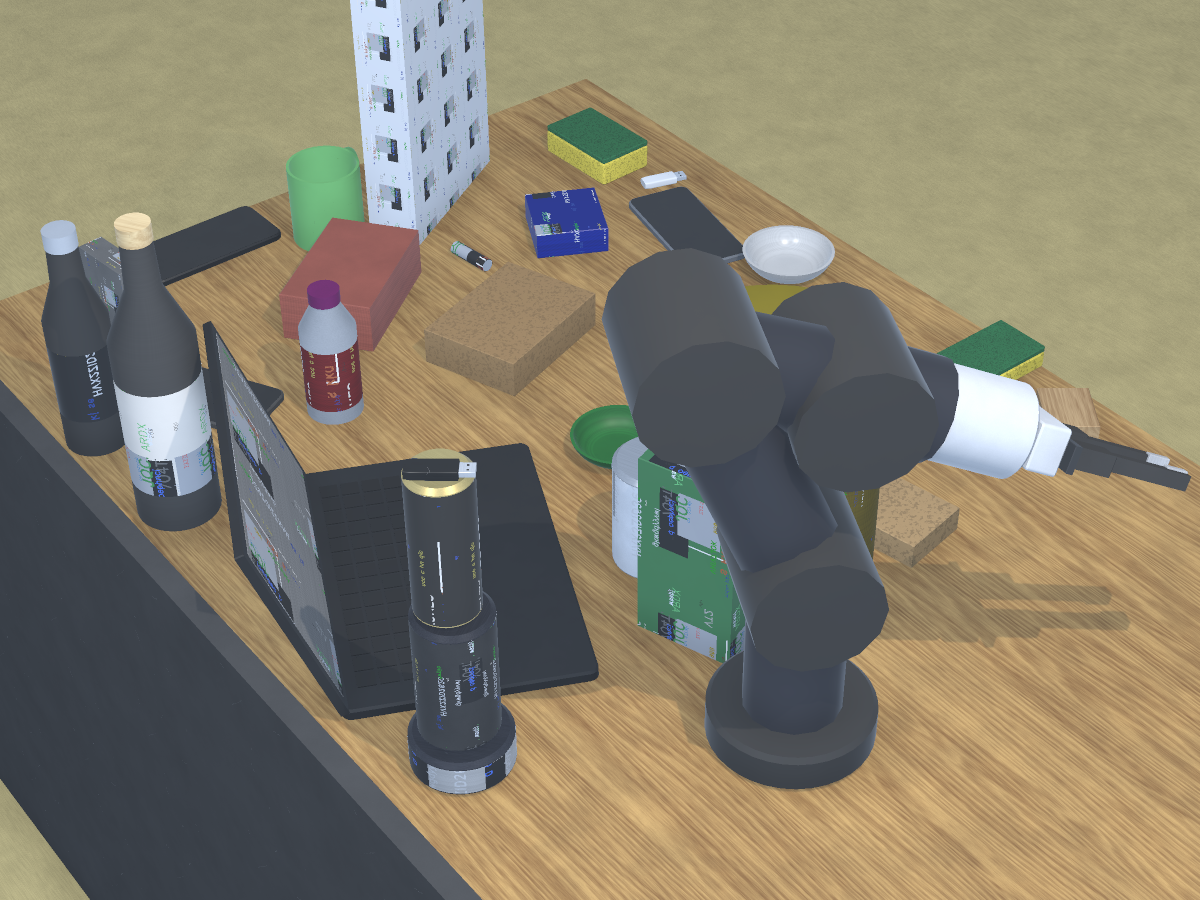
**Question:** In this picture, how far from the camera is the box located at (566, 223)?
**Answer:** Approximately 2.26 meters

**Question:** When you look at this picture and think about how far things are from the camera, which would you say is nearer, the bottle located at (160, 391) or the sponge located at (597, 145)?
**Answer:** The bottle

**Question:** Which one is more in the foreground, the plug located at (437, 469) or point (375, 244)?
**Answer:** The plug located at (437, 469)

